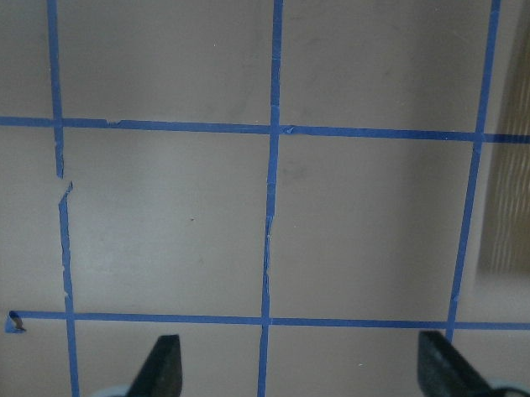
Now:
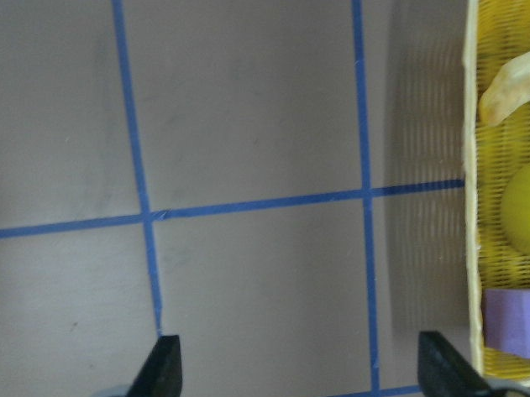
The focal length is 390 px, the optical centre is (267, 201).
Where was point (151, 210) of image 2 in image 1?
[280, 123]
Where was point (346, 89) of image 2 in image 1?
[479, 36]
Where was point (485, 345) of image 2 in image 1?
out of view
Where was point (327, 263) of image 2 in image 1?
[429, 198]
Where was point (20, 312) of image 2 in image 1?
[146, 201]
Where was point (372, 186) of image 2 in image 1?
[485, 131]
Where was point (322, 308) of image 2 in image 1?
[417, 239]
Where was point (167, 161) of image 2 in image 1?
[304, 80]
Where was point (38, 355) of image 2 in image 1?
[154, 243]
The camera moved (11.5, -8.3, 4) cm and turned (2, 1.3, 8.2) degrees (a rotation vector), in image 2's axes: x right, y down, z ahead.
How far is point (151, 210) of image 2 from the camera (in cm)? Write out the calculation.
Match in image 1: (280, 123)
Lens distortion: small
With the camera's turn undone = (280, 123) rotated by (-2, -1.3, -8.2) degrees = (261, 137)
Disparity in x = 261 - 151 = 110 px
Pixels from centre = 261 - 267 = -6 px
Depth = (focal length * move right - pixels from centre * move ahead) / disparity = (390 * 11.5 - (-6) * 4) / 110 = (4485 - (-24)) / 110 = 4509 / 110 = 41.0 cm
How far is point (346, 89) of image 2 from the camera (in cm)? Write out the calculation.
Match in image 1: (479, 36)
Lens distortion: small
With the camera's turn undone = (479, 36) rotated by (-2, -1.3, -8.2) degrees = (441, 27)
Disparity in x = 441 - 346 = 95 px
Pixels from centre = 441 - 267 = 174 px
Depth = (focal length * move right - pixels from centre * move ahead) / disparity = (390 * 11.5 - 174 * 4) / 95 = (4485 - 696) / 95 = 3789 / 95 = 39.9 cm
